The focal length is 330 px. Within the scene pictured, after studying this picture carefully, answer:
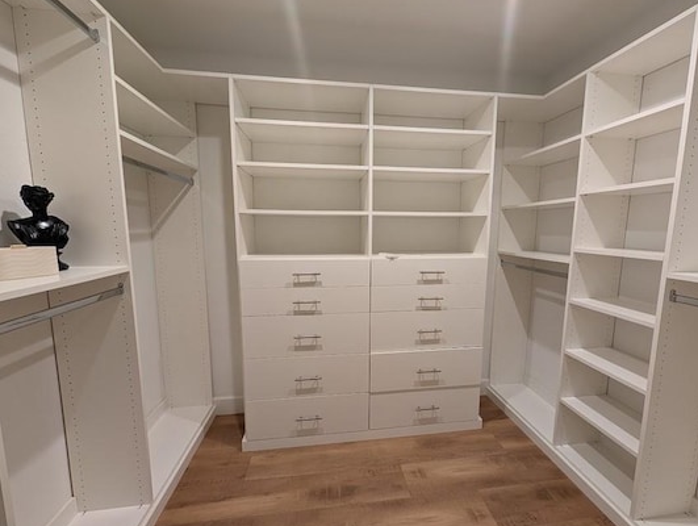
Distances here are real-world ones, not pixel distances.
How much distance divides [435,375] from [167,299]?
1846 millimetres

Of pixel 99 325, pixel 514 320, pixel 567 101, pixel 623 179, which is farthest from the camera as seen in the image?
pixel 514 320

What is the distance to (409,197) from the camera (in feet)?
7.83

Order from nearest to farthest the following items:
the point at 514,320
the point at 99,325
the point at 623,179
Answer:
the point at 99,325 < the point at 623,179 < the point at 514,320

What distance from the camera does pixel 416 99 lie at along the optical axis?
203cm

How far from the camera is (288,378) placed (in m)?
1.97

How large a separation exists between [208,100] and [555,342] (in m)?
2.85

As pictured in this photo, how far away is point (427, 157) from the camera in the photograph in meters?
2.37

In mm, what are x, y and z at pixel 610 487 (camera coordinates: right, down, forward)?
(1300, 1110, 1525)

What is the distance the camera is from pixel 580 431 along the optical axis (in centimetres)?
184

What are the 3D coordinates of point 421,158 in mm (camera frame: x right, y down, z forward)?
(532, -753, 2366)

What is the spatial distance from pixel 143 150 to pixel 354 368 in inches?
63.4

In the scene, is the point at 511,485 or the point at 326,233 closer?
the point at 511,485

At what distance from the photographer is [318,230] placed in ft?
7.62

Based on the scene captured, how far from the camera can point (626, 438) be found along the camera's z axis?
1.43m

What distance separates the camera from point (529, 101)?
2.06 metres

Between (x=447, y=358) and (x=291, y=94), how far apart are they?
1.88 m

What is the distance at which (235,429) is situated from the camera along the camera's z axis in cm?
225

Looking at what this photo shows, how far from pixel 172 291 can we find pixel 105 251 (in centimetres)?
94

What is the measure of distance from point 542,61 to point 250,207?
220cm

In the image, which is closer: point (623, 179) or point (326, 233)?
point (623, 179)

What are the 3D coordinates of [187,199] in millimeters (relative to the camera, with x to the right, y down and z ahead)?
(-1038, -412, 2216)
